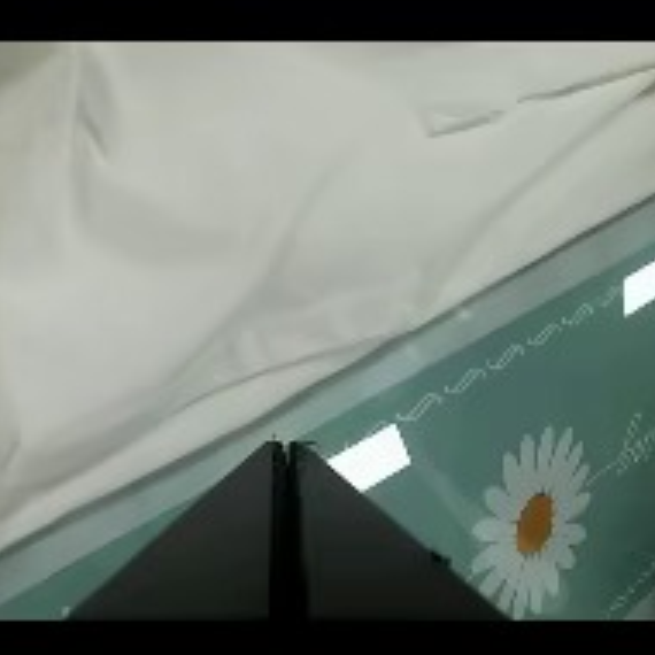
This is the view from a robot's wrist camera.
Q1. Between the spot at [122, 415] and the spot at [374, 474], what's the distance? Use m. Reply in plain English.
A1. As the crow flies, the spot at [122, 415] to the spot at [374, 474] is 0.137m.

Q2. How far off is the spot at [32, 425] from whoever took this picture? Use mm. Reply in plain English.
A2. In this image, the depth of the spot at [32, 425] is roughly 266mm.

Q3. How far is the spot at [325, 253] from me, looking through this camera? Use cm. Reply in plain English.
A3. The spot at [325, 253] is at a depth of 34.0cm.

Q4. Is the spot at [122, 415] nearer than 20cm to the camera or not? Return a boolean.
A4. False

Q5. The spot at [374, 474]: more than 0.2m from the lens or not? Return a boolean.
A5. True

